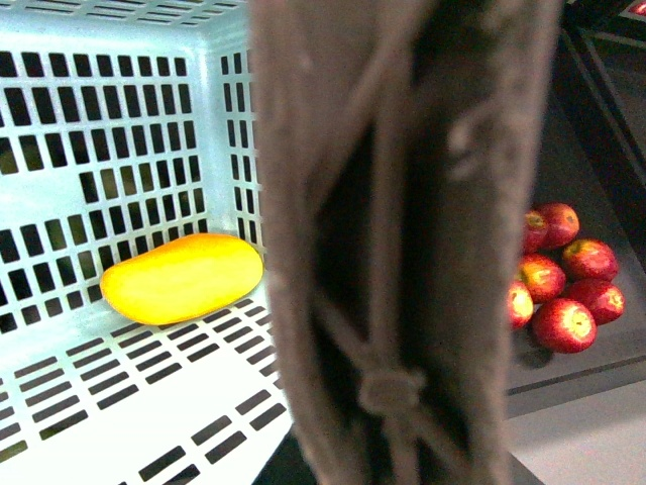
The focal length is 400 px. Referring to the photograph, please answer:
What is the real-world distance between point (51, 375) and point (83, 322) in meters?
0.04

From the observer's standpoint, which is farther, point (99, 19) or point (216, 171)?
point (216, 171)

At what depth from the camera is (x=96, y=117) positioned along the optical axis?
261 millimetres

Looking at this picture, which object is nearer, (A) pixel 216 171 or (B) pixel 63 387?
(B) pixel 63 387

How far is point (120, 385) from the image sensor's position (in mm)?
241

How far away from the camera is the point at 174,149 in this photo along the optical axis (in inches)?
11.95

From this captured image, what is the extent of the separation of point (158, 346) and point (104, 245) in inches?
3.27

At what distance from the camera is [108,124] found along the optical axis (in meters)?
0.26

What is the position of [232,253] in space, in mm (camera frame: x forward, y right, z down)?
(306, -69, 4)

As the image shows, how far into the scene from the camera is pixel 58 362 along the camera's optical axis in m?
0.26

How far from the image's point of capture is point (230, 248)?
309mm

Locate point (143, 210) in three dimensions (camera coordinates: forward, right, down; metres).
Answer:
(0.296, -0.132, -0.028)

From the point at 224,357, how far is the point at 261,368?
0.03 metres

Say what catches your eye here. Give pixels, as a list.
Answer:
- handles (404, 254)

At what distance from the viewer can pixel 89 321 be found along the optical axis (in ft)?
0.94

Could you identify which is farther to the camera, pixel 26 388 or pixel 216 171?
pixel 216 171

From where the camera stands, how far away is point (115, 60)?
26.0 cm

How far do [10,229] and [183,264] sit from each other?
0.11 meters
